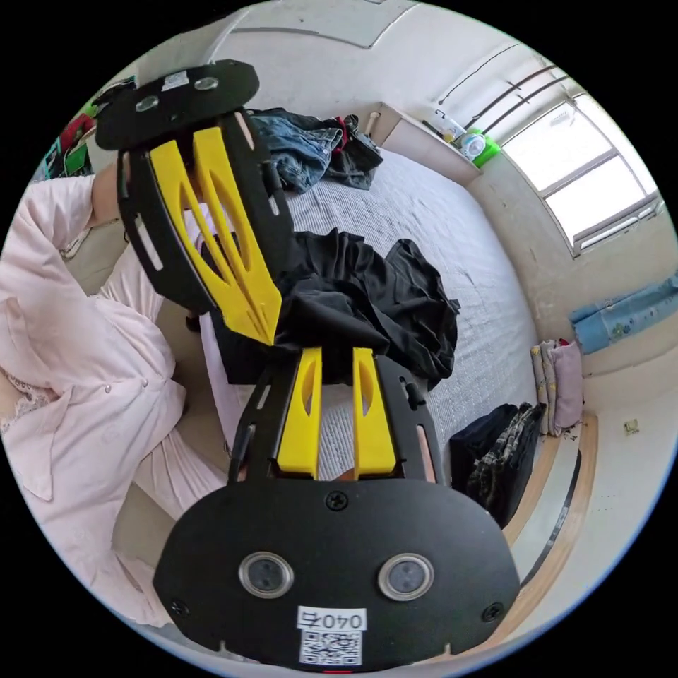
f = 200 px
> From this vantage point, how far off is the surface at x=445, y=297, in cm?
67.9cm
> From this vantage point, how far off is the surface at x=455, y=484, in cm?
55.4cm
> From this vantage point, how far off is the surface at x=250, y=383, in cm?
39.4cm
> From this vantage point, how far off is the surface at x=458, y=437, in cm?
59.1cm
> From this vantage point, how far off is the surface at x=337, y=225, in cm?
59.3cm
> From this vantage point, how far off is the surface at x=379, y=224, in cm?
69.2cm
